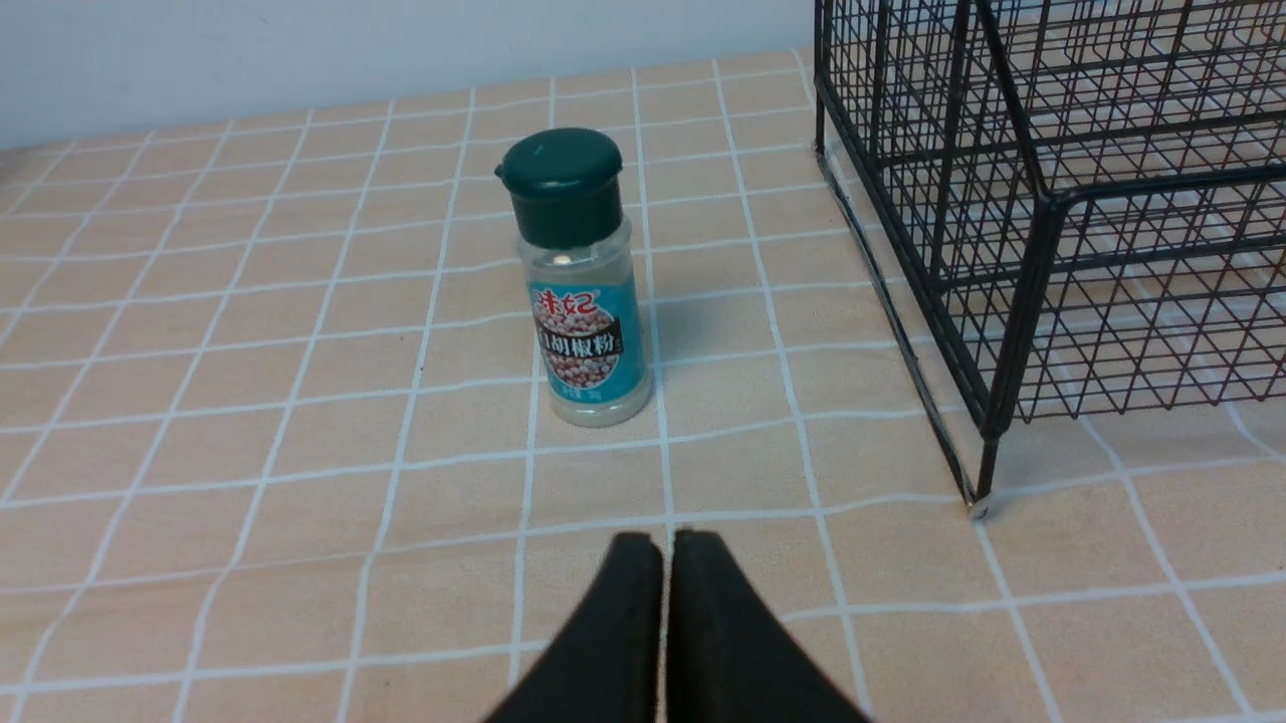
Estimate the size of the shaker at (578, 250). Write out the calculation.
True span ≈ 10.7 cm
Edges: (549, 129), (621, 422)
Apparent span = sqrt((621 - 549)^2 + (422 - 129)^2) = 302 px
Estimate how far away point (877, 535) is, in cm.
28.3
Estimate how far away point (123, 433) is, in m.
0.353
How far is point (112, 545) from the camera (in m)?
0.311
